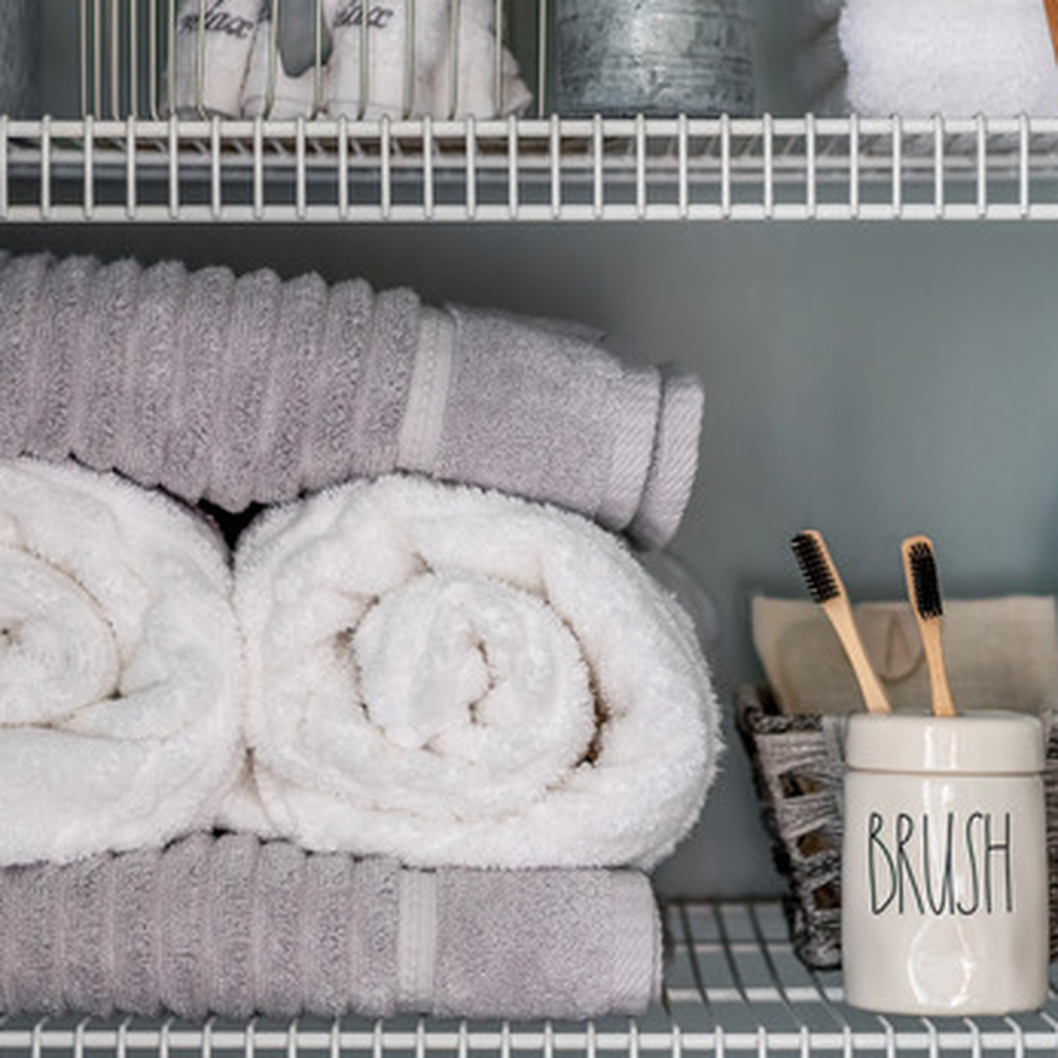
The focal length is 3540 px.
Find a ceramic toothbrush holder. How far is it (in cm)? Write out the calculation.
Location: (943, 864)
Edge pixels: (943, 1013), (949, 718)
Size in pixels = sqrt((949 - 943)^2 + (1013 - 718)^2) = 295 px
Actual size ≈ 10.8 cm
Depth = focal length * actual size / size in pixels = 3540 * 10.8 / 295 = 129.6 cm
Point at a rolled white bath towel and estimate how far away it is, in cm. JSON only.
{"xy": [1019, 56], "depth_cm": 136.6}
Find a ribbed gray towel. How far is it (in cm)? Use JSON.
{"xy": [187, 379], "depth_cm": 133.8}
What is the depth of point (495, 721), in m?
1.321
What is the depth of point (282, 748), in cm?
132.4
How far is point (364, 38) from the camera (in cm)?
135.8
